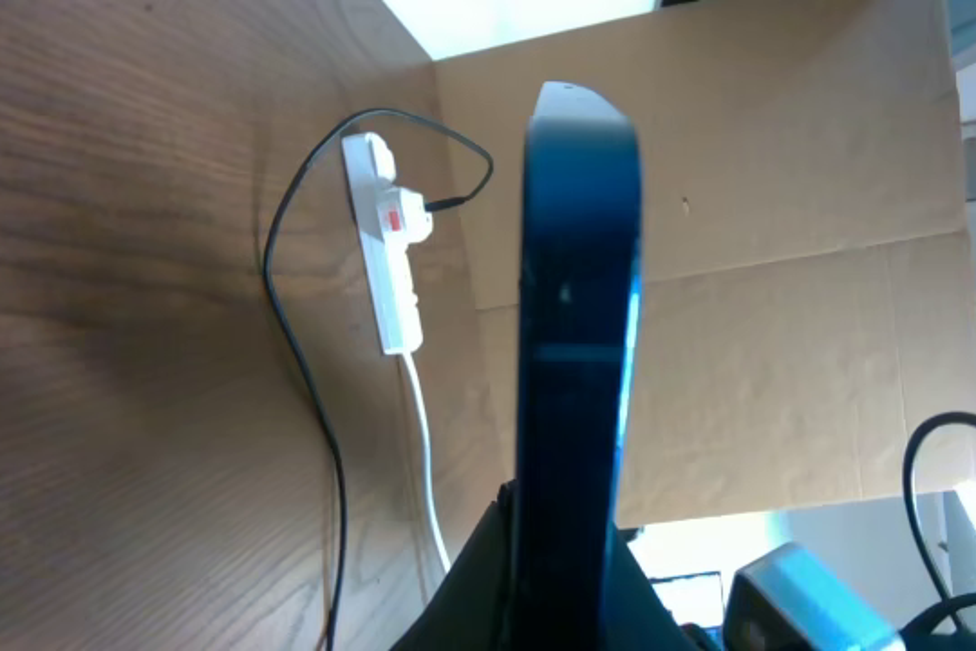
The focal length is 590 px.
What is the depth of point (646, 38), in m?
0.885
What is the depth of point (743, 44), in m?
0.866
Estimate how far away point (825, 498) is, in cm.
95.1
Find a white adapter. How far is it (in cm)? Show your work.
Position in the image: (393, 219)
Edge pixels: (375, 134), (419, 345)
Size in pixels = √((419 − 375)² + (345 − 134)²) = 216 px
Physical size ≈ 20.5 cm
Distance from the camera = focal length × physical size ÷ size in pixels = 590 × 20.5 ÷ 216 = 56.0 cm
